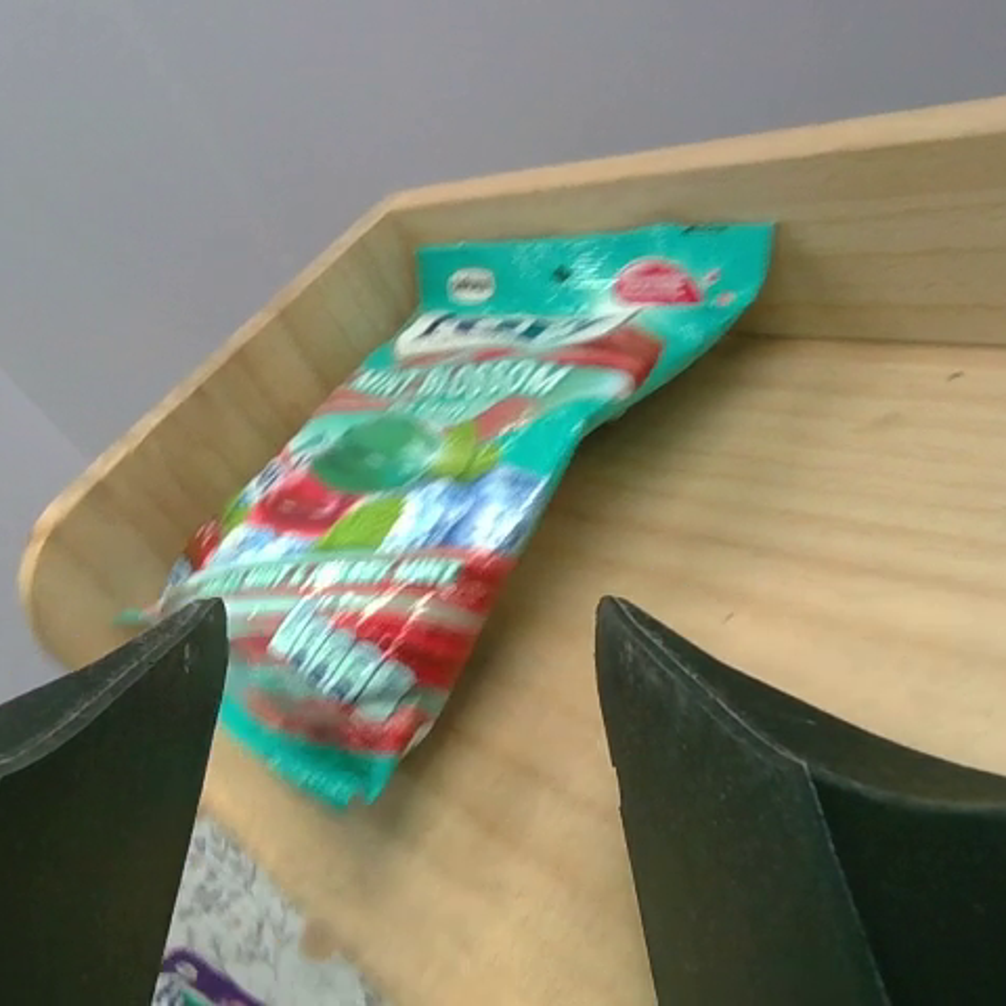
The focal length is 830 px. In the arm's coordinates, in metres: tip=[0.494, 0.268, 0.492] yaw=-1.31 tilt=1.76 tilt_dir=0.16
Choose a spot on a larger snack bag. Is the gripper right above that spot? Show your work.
Larger snack bag: at (357, 564)
Going straight down, the gripper lands at: (502, 743)
Error right in the image ≈ -0.018 m
Error up in the image ≈ 0.034 m
Image right, in the arm's axes = (cos(yaw), sin(yaw)) = (cos(-1.31), sin(-1.31)) = (0.258, -0.966)
Image up, in the arm's axes = (-sin(yaw), cos(yaw)) = (0.966, 0.258)
Move = error right × image right + error up × image up = -0.018 × (0.258, -0.966) + 0.034 × (0.966, 0.258) = (0.028, 0.026) m
Target = tip + move = (0.494, 0.268) + (0.028, 0.026) = (0.522, 0.294) m
Distance to move = √(0.028² + 0.026²) = 0.038 m
Lined up (within 0.02 m)? 0.038 ≥ 0.02, so no
